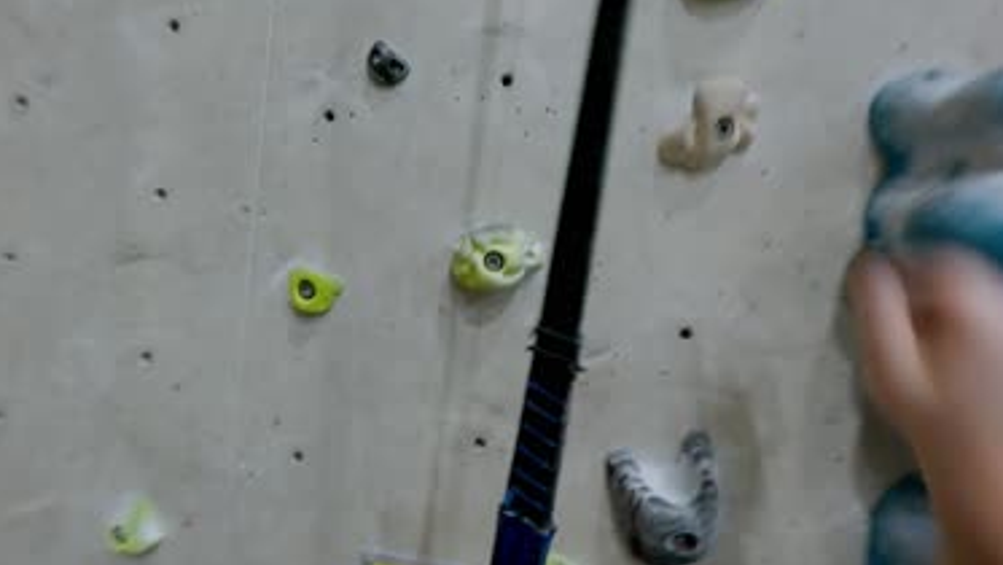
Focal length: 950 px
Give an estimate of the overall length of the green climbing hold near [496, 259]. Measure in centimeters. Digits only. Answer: 10.0
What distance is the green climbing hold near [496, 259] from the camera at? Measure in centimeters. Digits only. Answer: 102.5
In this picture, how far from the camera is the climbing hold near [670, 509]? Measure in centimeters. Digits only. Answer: 104.3
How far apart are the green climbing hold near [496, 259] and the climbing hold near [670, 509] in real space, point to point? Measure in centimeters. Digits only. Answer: 33.8
